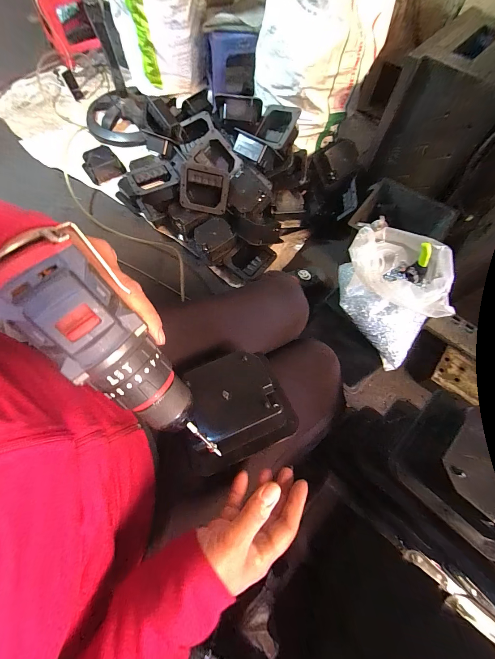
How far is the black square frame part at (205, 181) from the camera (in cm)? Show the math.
Opposite edges: (203, 165), (203, 213)
Actual size: about 15.4 cm
Size in pixels = 213 - 165 = 48 px
Focal length: about 270 px
Depth = focal length * actual size / size in pixels = 270 * 15.4 / 48 = 86.6 cm
